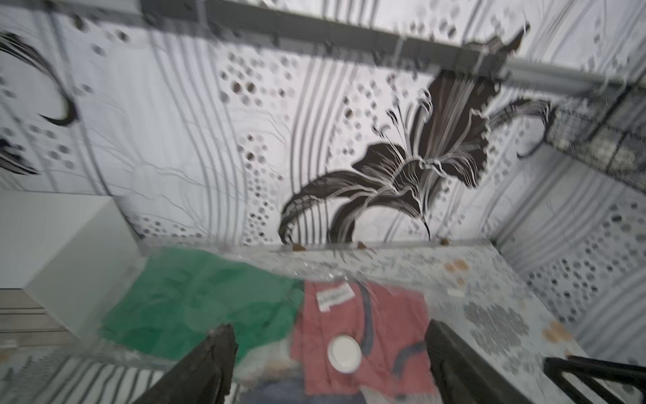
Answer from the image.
The sideways direction that takes the gripper toward the red garment at (395,306) is right.
As viewed by the camera, the gripper fingers sit, relative to the green garment at (193,291), on the right.
Horizontal move in the image needed to bring the red garment at (395,306) to the navy garment at (283,392): left.
The way the red garment at (395,306) must go, vertically in the frame, to land at the navy garment at (283,392) is down.
